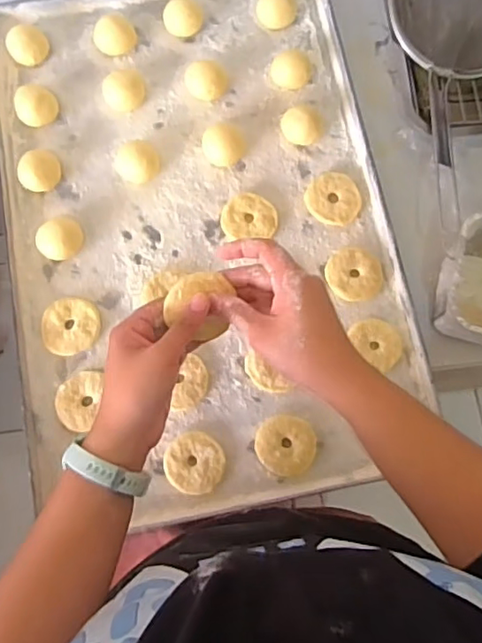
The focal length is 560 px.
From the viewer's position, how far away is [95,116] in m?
0.637

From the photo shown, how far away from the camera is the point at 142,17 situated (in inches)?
26.31

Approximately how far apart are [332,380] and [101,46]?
0.501m

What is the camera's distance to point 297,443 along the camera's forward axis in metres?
0.566

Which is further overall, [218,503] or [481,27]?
[481,27]

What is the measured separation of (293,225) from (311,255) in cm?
4.0

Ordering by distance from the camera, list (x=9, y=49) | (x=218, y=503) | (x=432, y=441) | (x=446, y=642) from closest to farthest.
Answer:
(x=446, y=642) < (x=432, y=441) < (x=218, y=503) < (x=9, y=49)

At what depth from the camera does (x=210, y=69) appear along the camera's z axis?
2.070 feet

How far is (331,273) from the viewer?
23.78 inches

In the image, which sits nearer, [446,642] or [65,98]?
[446,642]

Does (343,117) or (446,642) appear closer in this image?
(446,642)

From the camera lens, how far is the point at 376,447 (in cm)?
38.8

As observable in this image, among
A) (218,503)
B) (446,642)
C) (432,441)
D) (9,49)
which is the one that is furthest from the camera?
(9,49)

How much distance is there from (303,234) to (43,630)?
17.39 inches

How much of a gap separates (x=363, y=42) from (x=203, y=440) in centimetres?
51.8

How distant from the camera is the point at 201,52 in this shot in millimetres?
662

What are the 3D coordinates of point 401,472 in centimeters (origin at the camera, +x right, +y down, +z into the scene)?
(10.9, 10.2, 38.4)

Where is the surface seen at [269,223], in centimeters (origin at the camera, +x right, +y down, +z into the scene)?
(3.1, -10.9, 61.9)

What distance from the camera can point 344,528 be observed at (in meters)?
0.461

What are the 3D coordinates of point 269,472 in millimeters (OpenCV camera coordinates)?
(28, 151, 566)

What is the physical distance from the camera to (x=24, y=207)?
61.9 cm

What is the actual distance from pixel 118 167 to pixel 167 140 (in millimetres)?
66

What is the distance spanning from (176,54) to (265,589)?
613mm
